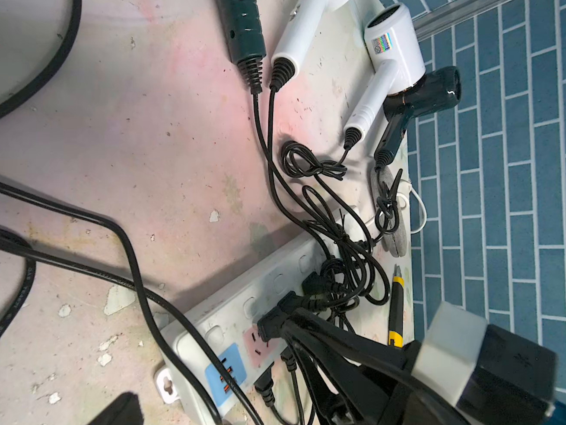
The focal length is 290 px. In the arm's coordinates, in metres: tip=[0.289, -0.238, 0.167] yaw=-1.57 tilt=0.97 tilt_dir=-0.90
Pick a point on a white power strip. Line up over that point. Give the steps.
White power strip: pixel (225, 316)
Spot straight below the gripper: (105, 323)
Offset right in the picture: about 0.075 m
Offset up in the picture: about -0.003 m
Picture right, in the arm's axes = (cos(yaw), sin(yaw)) = (cos(-1.57), sin(-1.57)) = (0.001, -1.000)
Picture up, in the arm's axes = (-sin(yaw), cos(yaw)) = (1.000, 0.001)
Move = offset right * picture right + offset up * picture up = 0.075 * (0.001, -1.000) + (-0.003) * (1.000, 0.001) = (-0.003, -0.075) m
Target = tip + move = (0.289, -0.238) + (-0.003, -0.075) = (0.286, -0.313) m
Length of the move = sqrt((-0.003)^2 + (-0.075)^2) = 0.075 m
Already lined up (within 0.02 m)? 0.075 >= 0.02, so no
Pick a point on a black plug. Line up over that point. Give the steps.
Black plug: pixel (263, 385)
Spot straight below the gripper: (105, 323)
Offset right in the picture: about 0.132 m
Offset up in the picture: about -0.074 m
Picture right, in the arm's axes = (cos(yaw), sin(yaw)) = (cos(-1.57), sin(-1.57)) = (0.001, -1.000)
Picture up, in the arm's axes = (-sin(yaw), cos(yaw)) = (1.000, 0.001)
Move = offset right * picture right + offset up * picture up = 0.132 * (0.001, -1.000) + (-0.074) * (1.000, 0.001) = (-0.074, -0.132) m
Target = tip + move = (0.289, -0.238) + (-0.074, -0.132) = (0.215, -0.370) m
Length of the move = sqrt((-0.074)^2 + (-0.132)^2) = 0.151 m
Already lined up (within 0.02 m)? 0.151 >= 0.02, so no
